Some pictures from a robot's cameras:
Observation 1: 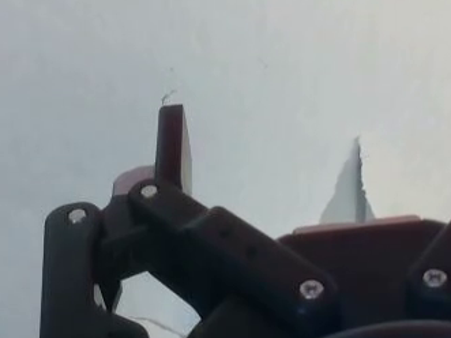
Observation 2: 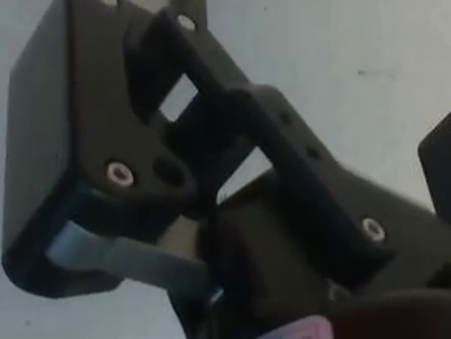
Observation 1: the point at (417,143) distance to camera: 66 centimetres
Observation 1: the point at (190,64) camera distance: 62 centimetres
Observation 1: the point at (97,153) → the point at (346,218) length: 22 centimetres
